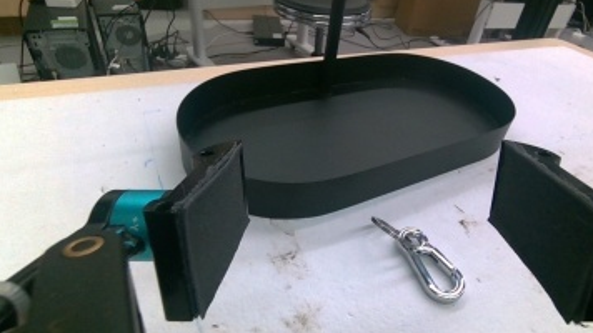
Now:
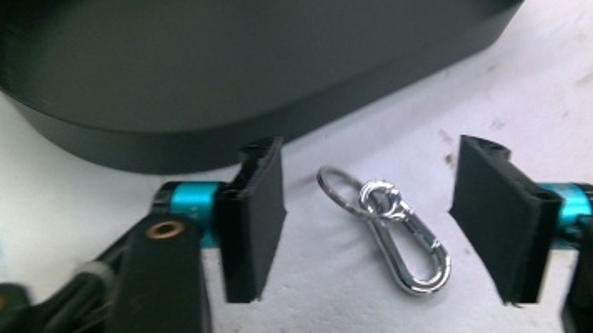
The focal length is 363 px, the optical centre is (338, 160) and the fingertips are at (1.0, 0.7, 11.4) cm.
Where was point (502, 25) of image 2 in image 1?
[494, 139]
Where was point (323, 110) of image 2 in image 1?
[371, 186]
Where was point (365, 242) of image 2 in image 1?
[404, 267]
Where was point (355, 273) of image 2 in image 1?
[397, 285]
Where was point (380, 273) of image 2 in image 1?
[415, 287]
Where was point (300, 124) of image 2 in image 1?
[356, 193]
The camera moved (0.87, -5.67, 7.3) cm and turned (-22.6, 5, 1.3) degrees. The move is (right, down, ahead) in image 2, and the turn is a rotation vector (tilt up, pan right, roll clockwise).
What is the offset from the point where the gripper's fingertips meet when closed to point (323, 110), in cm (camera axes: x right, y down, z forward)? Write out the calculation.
Match in image 1: (371, 186)
Lens distortion: small
With the camera's turn undone = (371, 186) rotated by (22.6, -5, -1.3) degrees = (339, 38)
Shift in y = 38 - 110 = -72 px
Pixels from centre = 38 - 160 = -122 px
Depth = (focal length × move down - pixels from centre × move ahead) / shift = (363 × (-5.67) - (-122) × 7.3) / (-72) = (-2058.21 - (-890.6)) / (-72) = -1167.61 / (-72) = 16.2 cm
Right of the camera = (x - centre x) × depth / focal length = (323 - 338) × 16.2 / 363 = -0.7 cm
Down from the camera = (y - centre y) × depth / focal length = (110 - 160) × 16.2 / 363 = -2.2 cm
Offset = (right, down, depth) - fingertips = (-0.7, -2.2, 16.2) - (1.0, 0.7, 11.4) = (-1.7, -2.9, 4.8) cm
Between the fingers? no
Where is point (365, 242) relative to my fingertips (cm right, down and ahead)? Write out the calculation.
Match in image 1: (404, 267)
Lens distortion: small
With the camera's turn undone = (404, 267) rotated by (22.6, -5, -1.3) degrees = (370, 119)
Shift in y = 119 - 242 = -123 px
Pixels from centre = 119 - 160 = -41 px
Depth = (focal length × move down - pixels from centre × move ahead) / shift = (363 × (-5.67) - (-41) × 7.3) / (-123) = (-2058.21 - (-299.3)) / (-123) = -1758.91 / (-123) = 14.3 cm
Right of the camera = (x - centre x) × depth / focal length = (365 - 338) × 14.3 / 363 = 1.1 cm
Down from the camera = (y - centre y) × depth / focal length = (242 - 160) × 14.3 / 363 = 3.2 cm
Offset = (right, down, depth) - fingertips = (1.1, 3.2, 14.3) - (1.0, 0.7, 11.4) = (0.1, 2.5, 2.9) cm
Between the fingers? no
